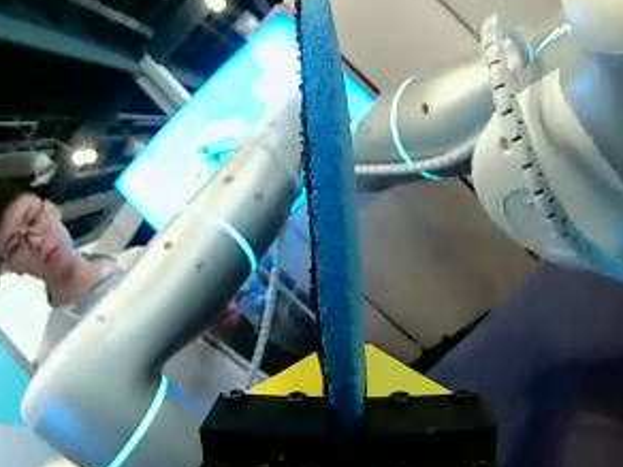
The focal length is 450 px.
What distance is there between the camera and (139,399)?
33.8 centimetres

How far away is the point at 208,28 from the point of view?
645.4cm

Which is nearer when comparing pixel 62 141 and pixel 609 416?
pixel 609 416

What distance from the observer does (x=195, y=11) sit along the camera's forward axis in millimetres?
5771

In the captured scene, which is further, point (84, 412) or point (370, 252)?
point (370, 252)

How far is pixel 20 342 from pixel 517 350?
264.1cm

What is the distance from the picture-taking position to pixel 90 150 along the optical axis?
6.348 metres

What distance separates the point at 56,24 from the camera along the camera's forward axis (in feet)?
14.816

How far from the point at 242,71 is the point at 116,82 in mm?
5466

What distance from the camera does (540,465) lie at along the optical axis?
509mm

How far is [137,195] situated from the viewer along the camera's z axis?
1797mm

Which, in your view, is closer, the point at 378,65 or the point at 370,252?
the point at 378,65

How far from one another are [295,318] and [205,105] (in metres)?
1.107

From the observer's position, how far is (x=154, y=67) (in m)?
5.878

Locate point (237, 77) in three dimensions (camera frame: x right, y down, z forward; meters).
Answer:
(-0.309, -0.629, 1.745)

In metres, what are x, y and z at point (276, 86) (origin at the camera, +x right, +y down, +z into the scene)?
(-0.149, -0.592, 1.749)

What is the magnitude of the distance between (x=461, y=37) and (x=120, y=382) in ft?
7.117
